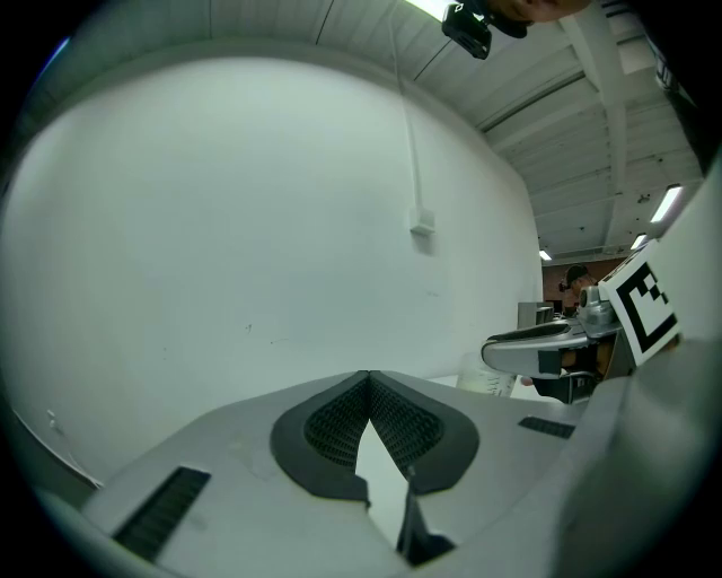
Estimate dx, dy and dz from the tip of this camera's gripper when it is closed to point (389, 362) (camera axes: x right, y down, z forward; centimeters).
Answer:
(7.5, 18.1, 39.4)

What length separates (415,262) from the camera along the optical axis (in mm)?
564

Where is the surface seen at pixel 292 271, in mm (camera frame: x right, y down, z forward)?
(-178, -42, 411)

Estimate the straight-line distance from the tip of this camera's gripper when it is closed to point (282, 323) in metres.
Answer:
0.35

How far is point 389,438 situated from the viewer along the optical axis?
79 millimetres

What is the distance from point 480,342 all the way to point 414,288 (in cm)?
49.2

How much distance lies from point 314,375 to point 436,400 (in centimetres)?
42.3

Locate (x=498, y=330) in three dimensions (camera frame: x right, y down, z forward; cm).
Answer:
(74.5, 23.3, 78.5)

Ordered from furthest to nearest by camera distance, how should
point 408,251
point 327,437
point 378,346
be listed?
point 408,251 > point 378,346 > point 327,437

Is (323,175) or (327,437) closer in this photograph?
(327,437)

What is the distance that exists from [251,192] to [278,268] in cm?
22.4

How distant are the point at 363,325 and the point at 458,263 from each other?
486 millimetres

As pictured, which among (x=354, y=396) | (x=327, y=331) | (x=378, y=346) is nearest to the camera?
(x=354, y=396)

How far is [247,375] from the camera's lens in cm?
35.0

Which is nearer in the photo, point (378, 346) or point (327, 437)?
point (327, 437)

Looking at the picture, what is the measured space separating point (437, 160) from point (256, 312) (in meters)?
0.95

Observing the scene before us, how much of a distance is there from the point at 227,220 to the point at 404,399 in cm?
50.8

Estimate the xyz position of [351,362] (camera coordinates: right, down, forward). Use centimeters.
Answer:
(-3.3, 21.1, 45.6)

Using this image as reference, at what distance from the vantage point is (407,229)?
55.9 centimetres

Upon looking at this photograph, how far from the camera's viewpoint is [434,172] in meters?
0.65

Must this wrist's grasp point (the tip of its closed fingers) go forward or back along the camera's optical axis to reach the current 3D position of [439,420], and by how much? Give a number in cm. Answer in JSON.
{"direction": "back", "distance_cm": 5.5}

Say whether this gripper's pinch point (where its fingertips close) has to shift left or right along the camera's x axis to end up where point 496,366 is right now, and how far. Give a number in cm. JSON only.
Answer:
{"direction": "right", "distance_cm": 11.1}

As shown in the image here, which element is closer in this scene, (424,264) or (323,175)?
(323,175)

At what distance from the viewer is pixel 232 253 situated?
0.35 m

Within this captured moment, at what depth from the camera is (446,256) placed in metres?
0.63

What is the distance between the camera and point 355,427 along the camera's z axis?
0.09m

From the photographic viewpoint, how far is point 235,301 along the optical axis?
1.156 ft
